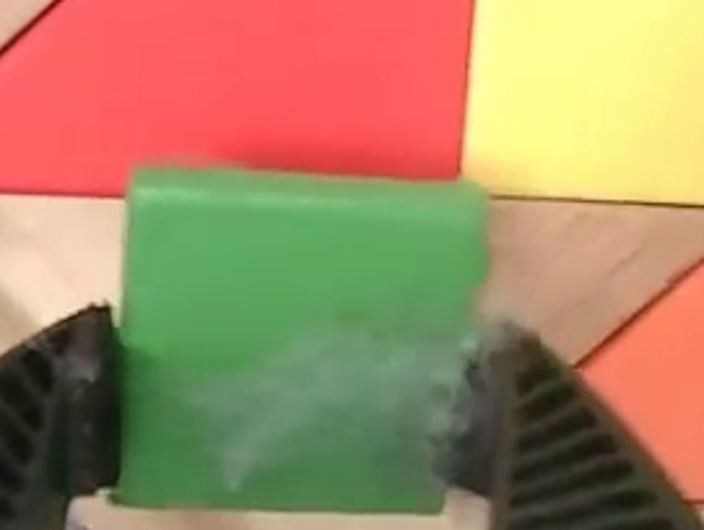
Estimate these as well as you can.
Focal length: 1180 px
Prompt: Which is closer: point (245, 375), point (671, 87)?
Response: The nearer one is point (245, 375).

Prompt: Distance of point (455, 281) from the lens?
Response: Point (455, 281) sits about 13.6 cm away.

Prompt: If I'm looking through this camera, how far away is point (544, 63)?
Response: About 14.8 cm from the camera.

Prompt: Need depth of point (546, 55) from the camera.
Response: Somewhere near 14.7 cm.

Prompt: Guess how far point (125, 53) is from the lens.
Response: Estimated at 13.6 cm.

